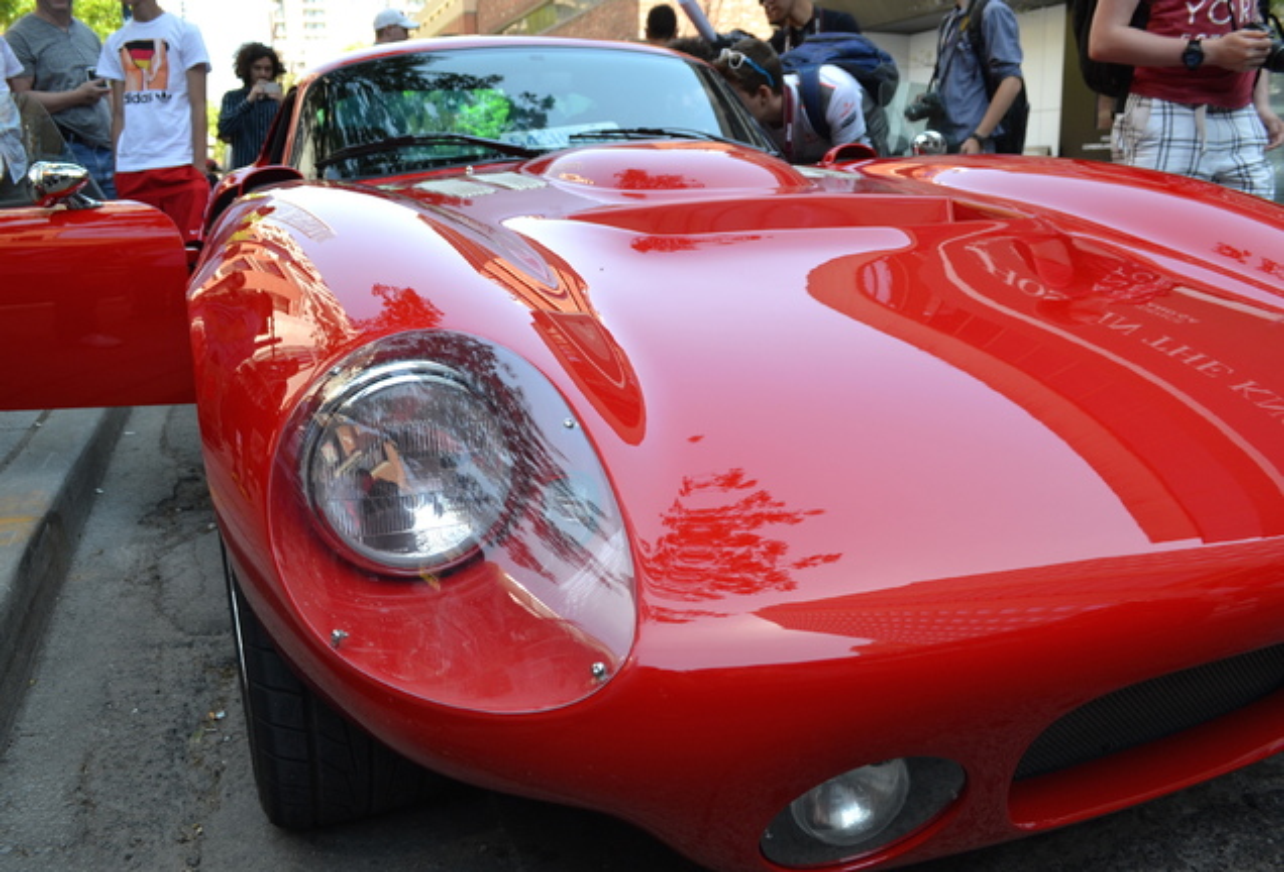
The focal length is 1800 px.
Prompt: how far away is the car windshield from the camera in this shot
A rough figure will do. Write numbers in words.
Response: Four hundred eighty-five centimetres.

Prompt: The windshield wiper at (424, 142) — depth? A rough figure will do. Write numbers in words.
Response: Four hundred seventy-four centimetres.

